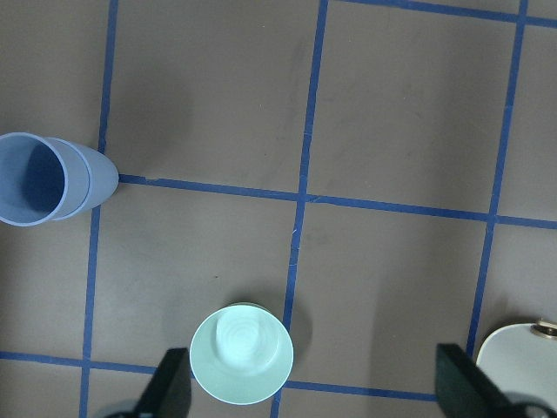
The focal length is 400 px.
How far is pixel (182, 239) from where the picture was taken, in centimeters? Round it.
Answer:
Around 49 centimeters.
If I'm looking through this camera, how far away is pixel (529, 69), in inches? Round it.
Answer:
19 inches.
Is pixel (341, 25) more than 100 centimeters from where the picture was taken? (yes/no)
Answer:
no
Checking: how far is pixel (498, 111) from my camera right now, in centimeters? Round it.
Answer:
Its depth is about 48 centimeters.
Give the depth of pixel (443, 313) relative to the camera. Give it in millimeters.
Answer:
That's 506 millimeters.
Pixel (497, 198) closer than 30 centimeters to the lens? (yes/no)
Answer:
no
